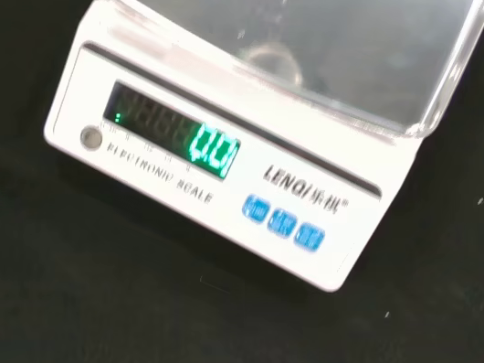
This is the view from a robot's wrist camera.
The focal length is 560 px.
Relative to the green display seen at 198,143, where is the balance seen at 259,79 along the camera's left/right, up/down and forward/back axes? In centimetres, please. 3.2 cm to the right, then 3.2 cm up, then 2.2 cm back
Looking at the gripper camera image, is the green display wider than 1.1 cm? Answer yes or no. Yes
